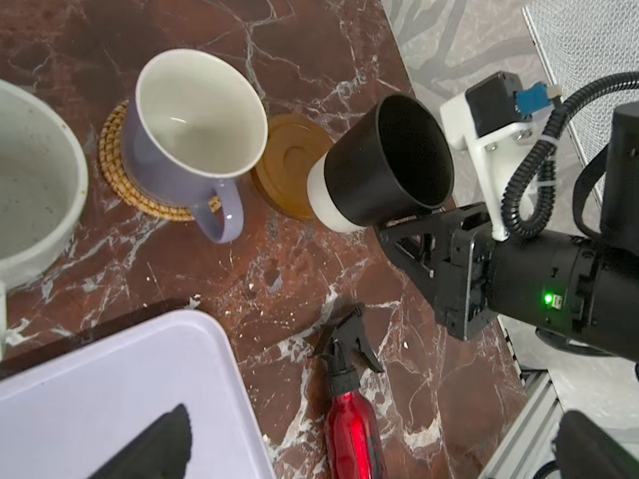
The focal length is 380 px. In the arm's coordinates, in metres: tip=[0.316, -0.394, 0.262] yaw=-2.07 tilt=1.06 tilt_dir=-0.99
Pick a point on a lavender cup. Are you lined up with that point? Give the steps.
Lavender cup: at (195, 138)
Going straight down, the gripper lands at: (141, 413)
Error right in the picture ≈ -0.005 m (as if seen from straight overhead; perspective puts the point's pixel right of the landing spot)
Error up in the picture ≈ 0.203 m
Picture right, in the arm's axes = (cos(yaw), sin(yaw)) = (cos(-2.07), sin(-2.07)) = (-0.479, -0.878)
Picture up, in the arm's axes = (-sin(yaw), cos(yaw)) = (0.878, -0.479)
Move = error right * picture right + error up * picture up = -0.005 * (-0.479, -0.878) + 0.203 * (0.878, -0.479) = (0.181, -0.093) m
Target = tip + move = (0.316, -0.394) + (0.181, -0.093) = (0.497, -0.487) m
Length of the move = sqrt(0.181^2 + (-0.093)^2) = 0.203 m
Lined up (within 0.02 m)? 0.203 >= 0.02, so no
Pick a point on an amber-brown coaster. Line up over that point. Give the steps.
Amber-brown coaster: at (289, 161)
Going straight down, the gripper lands at: (141, 413)
Error right in the picture ≈ 0.088 m
Error up in the picture ≈ 0.219 m
Picture right, in the arm's axes = (cos(yaw), sin(yaw)) = (cos(-2.07), sin(-2.07)) = (-0.479, -0.878)
Picture up, in the arm's axes = (-sin(yaw), cos(yaw)) = (0.878, -0.479)
Move = error right * picture right + error up * picture up = 0.088 * (-0.479, -0.878) + 0.219 * (0.878, -0.479) = (0.150, -0.182) m
Target = tip + move = (0.316, -0.394) + (0.150, -0.182) = (0.466, -0.576) m
Length of the move = sqrt(0.150^2 + (-0.182)^2) = 0.236 m
Already lined up (within 0.02 m)? 0.236 >= 0.02, so no
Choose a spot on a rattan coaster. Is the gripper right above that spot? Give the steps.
Rattan coaster: at (113, 155)
Going straight down, the gripper lands at: (141, 413)
Error right in the picture ≈ -0.057 m
Error up in the picture ≈ 0.169 m
Picture right, in the arm's axes = (cos(yaw), sin(yaw)) = (cos(-2.07), sin(-2.07)) = (-0.479, -0.878)
Picture up, in the arm's axes = (-sin(yaw), cos(yaw)) = (0.878, -0.479)
Move = error right * picture right + error up * picture up = -0.057 * (-0.479, -0.878) + 0.169 * (0.878, -0.479) = (0.176, -0.031) m
Target = tip + move = (0.316, -0.394) + (0.176, -0.031) = (0.492, -0.425) m
Length of the move = sqrt(0.176^2 + (-0.031)^2) = 0.179 m
Lined up (within 0.02 m)? 0.179 >= 0.02, so no
